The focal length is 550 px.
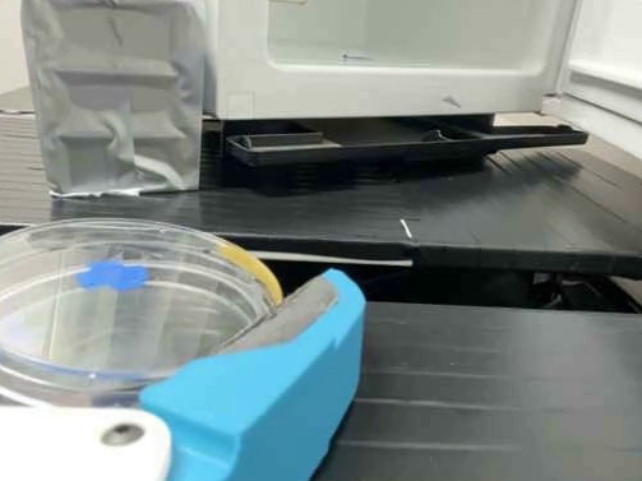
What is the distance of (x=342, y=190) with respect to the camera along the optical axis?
36.8 cm

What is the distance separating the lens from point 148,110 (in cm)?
32.3

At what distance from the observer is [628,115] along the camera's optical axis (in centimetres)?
35.6

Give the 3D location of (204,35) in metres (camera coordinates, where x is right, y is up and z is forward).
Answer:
(-0.068, 0.120, 0.321)

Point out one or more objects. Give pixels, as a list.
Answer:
- petri dish (152, 328)

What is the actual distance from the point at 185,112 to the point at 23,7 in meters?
0.10

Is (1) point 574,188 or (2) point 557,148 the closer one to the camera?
(1) point 574,188

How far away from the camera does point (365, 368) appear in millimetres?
178

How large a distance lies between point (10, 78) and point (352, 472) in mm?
999

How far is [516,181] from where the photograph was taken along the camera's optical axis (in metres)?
0.41

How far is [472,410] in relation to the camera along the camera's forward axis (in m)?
0.16

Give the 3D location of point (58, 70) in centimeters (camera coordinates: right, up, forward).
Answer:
(-14.3, 9.3, 30.0)

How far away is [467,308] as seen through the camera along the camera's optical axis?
0.22m

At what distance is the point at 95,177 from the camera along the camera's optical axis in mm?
328

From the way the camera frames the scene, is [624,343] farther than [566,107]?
No

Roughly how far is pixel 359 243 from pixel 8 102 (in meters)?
0.48

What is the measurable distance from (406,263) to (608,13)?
10.49 inches

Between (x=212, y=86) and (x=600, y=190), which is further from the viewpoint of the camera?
(x=600, y=190)
